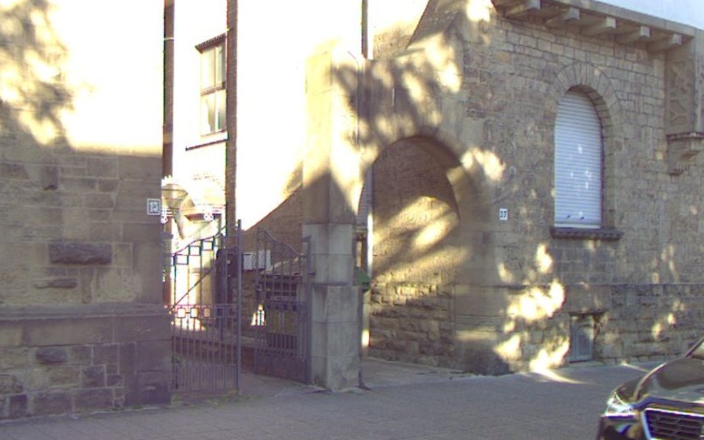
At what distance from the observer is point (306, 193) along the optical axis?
10.1 m

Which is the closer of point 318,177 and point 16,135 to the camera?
point 16,135

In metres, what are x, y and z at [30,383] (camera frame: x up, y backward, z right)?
(-1.46, -7.27, -2.96)

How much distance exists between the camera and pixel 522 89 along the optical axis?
40.3 feet

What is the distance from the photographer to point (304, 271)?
9.86 metres

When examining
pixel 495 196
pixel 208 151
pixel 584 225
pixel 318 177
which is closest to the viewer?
pixel 318 177

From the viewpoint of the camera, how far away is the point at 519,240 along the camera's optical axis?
12132 millimetres

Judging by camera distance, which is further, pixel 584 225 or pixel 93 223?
pixel 584 225

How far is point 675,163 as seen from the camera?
14582mm

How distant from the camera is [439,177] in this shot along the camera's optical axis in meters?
12.3

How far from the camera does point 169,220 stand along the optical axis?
18862 millimetres

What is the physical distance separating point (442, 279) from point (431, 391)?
2.68 meters

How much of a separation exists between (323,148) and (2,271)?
13.5 feet

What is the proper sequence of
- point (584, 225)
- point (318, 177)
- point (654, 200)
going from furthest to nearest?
point (654, 200)
point (584, 225)
point (318, 177)

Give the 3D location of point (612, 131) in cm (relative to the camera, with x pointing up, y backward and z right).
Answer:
(127, -1367, 383)

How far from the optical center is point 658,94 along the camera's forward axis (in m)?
14.5

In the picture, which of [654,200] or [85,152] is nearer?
[85,152]

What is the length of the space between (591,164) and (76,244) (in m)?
8.70

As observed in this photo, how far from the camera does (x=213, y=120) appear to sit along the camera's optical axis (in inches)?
774

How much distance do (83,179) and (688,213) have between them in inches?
424

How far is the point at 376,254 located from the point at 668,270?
4799 millimetres

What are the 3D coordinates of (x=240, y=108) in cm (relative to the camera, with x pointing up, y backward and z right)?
(209, -1607, -216)

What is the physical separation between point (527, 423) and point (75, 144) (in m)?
5.07
